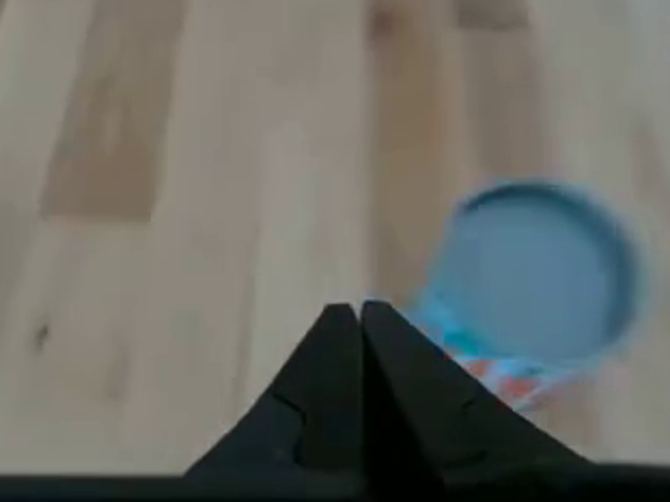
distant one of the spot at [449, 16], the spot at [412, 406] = spot at [449, 16]
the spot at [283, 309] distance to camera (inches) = 10
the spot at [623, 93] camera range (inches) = 12
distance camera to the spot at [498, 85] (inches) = 12
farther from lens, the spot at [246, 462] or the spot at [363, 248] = spot at [363, 248]
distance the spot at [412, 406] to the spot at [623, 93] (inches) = 11
